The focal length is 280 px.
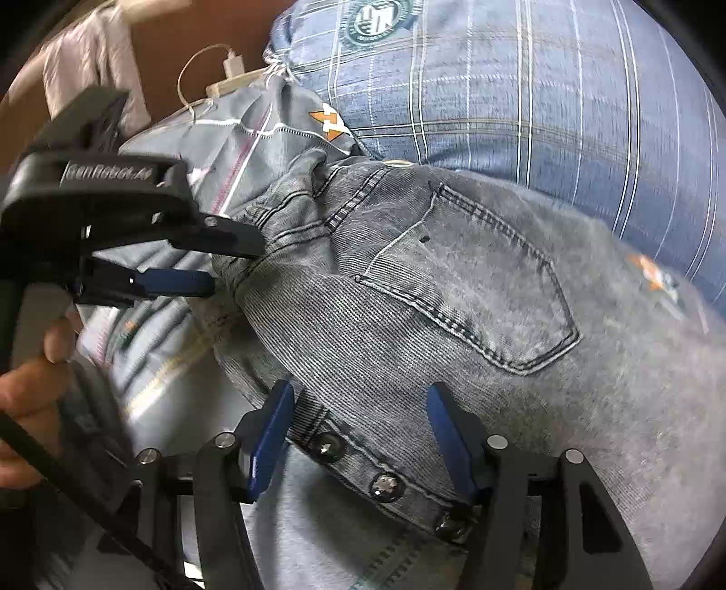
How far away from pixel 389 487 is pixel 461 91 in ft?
1.421

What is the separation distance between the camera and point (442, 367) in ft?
0.397

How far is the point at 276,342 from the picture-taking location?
129 millimetres

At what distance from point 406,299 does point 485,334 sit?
0.045 meters

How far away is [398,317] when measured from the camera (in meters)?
0.129

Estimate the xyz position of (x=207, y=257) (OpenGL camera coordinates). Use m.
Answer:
(-0.156, 0.057, -0.254)

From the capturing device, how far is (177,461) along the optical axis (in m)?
0.063

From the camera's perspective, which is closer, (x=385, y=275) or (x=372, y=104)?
(x=385, y=275)

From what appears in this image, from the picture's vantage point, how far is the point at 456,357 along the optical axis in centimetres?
12.4

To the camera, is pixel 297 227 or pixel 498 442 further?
pixel 297 227

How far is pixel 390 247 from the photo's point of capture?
158 millimetres

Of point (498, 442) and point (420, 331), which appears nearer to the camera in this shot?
point (498, 442)

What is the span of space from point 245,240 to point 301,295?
0.041m

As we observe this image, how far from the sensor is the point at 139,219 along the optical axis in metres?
0.083

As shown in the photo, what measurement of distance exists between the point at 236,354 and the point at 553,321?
0.603 ft

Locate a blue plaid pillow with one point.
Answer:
(522, 91)

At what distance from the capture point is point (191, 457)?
0.066 meters

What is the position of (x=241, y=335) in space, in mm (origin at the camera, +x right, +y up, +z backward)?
(-66, -13, -148)
